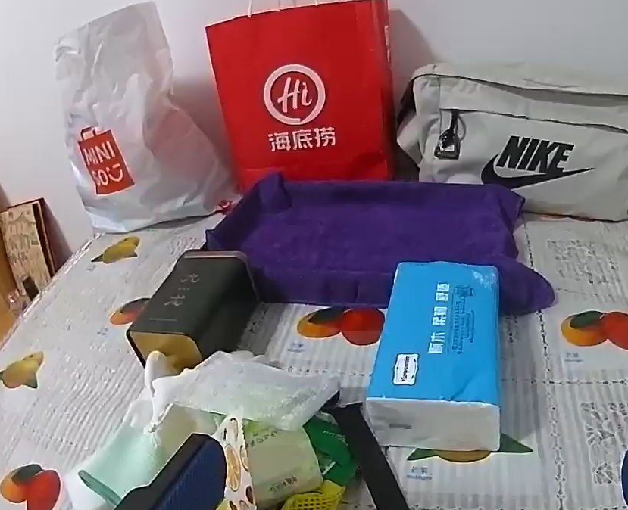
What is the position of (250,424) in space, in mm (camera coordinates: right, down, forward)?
(-44, 106, 284)

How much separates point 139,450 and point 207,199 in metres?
0.438

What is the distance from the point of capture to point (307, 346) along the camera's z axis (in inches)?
16.50

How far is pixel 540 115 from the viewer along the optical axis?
1.669ft

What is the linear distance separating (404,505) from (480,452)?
0.228 ft

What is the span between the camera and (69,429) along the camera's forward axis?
379 millimetres

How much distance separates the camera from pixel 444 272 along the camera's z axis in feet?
1.229

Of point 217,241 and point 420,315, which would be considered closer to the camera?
point 420,315

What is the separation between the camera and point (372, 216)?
0.594 metres

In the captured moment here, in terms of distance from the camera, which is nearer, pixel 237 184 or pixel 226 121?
pixel 226 121

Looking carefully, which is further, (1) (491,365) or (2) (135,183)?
(2) (135,183)

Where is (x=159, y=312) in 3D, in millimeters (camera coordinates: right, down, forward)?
(-140, 47, 399)

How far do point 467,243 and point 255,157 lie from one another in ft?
1.097

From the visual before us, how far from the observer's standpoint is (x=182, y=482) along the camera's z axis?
8.9 cm

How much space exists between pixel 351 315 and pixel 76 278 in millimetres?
427

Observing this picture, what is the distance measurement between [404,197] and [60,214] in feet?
2.565

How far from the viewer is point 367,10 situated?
1.730 feet

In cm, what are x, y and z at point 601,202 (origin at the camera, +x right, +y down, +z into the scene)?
(35.5, -7.5, 50.5)

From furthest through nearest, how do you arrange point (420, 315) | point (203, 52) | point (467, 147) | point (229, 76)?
point (203, 52) > point (229, 76) > point (467, 147) > point (420, 315)

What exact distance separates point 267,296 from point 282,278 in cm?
3.2

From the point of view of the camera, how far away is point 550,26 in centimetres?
57.4

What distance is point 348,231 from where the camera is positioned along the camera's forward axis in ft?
1.882

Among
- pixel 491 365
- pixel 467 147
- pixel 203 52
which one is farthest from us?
pixel 203 52
